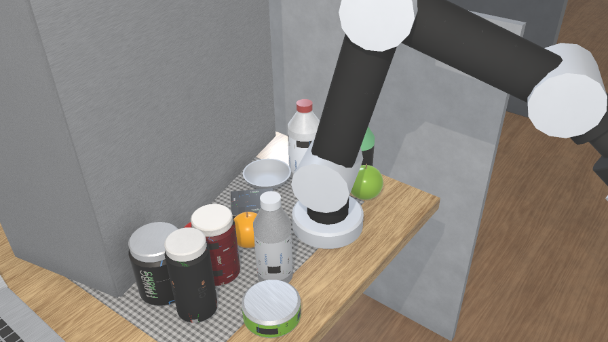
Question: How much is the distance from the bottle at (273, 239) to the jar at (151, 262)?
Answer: 6.8 inches

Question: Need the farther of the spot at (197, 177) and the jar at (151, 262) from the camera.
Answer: the spot at (197, 177)

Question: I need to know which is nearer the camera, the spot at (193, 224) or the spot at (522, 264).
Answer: the spot at (193, 224)

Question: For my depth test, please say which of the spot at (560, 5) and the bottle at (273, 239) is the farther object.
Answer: the spot at (560, 5)

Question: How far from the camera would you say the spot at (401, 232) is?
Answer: 37.2 inches

